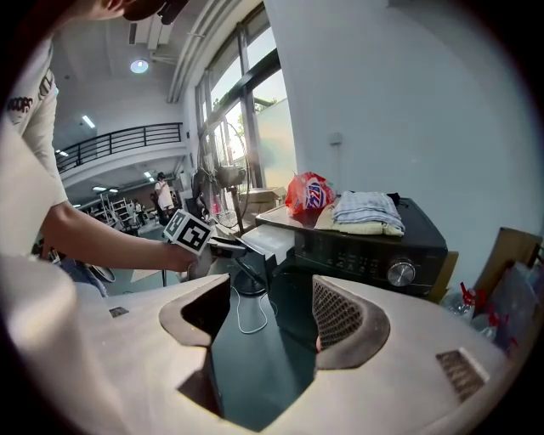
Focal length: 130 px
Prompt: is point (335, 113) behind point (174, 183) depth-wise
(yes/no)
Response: no

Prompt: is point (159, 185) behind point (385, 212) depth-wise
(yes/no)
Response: yes

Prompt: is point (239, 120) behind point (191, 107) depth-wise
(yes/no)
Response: no

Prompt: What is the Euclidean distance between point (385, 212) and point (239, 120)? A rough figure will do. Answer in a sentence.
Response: Point (239, 120) lies at a distance from point (385, 212) of about 2.5 m.

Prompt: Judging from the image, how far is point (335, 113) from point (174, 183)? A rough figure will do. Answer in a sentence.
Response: Between point (335, 113) and point (174, 183), the distance is 5.6 m.

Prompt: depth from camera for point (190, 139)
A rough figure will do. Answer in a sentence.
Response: Looking through the camera, point (190, 139) is about 3.2 m away.

